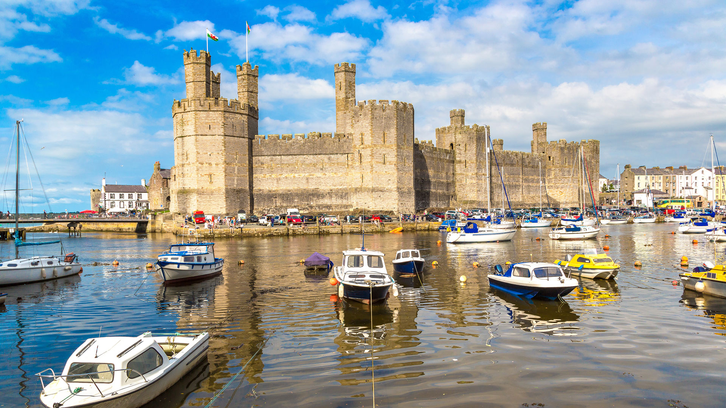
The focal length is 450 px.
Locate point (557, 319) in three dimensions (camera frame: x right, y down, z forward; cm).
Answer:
(544, 322, 1252)

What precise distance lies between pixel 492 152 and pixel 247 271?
171 feet

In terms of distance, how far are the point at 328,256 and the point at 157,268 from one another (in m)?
9.21

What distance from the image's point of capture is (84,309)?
1445cm

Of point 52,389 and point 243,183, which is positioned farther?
point 243,183

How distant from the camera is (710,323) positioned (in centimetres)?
1179

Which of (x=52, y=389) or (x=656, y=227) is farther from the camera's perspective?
(x=656, y=227)

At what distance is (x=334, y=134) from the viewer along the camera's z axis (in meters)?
53.7

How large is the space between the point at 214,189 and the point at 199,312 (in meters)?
37.0

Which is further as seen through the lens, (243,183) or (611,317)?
(243,183)

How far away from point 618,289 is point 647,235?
93.1ft

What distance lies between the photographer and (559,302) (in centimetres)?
1443

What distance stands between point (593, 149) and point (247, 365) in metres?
78.6

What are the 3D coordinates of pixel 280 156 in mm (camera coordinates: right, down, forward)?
(-9807, -5607, 52938)

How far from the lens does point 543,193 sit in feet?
243

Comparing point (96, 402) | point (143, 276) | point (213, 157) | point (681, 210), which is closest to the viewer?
point (96, 402)

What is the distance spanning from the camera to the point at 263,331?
1136cm

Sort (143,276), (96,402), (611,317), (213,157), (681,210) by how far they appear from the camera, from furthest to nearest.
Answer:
(681,210), (213,157), (143,276), (611,317), (96,402)

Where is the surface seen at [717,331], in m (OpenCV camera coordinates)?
(8.73, 3.15, 11.02)

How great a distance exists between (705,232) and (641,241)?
40.4ft

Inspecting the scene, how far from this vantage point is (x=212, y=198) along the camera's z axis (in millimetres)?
48625

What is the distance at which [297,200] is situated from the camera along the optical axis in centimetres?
5300

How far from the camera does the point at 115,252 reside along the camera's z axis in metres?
32.8
